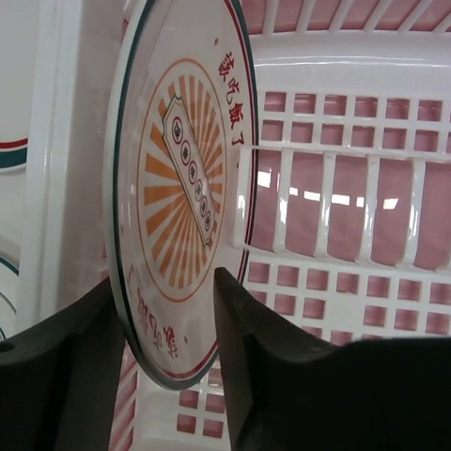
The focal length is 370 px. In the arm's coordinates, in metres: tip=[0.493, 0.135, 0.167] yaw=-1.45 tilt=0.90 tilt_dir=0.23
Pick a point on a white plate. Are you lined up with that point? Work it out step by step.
White plate: pixel (183, 115)
Going straight down, the gripper lands at: (176, 272)
Error right in the picture ≈ 0.004 m
Error up in the picture ≈ 0.068 m
Picture right, in the arm's axes = (cos(yaw), sin(yaw)) = (cos(-1.45), sin(-1.45)) = (0.121, -0.993)
Picture up, in the arm's axes = (-sin(yaw), cos(yaw)) = (0.993, 0.121)
Move = error right * picture right + error up * picture up = 0.004 * (0.121, -0.993) + 0.068 * (0.993, 0.121) = (0.068, 0.004) m
New position = tip + move = (0.493, 0.135) + (0.068, 0.004) = (0.561, 0.139) m
Length of the move = sqrt(0.068^2 + 0.004^2) = 0.068 m
Lined up (within 0.02 m)? 0.068 >= 0.02, so no
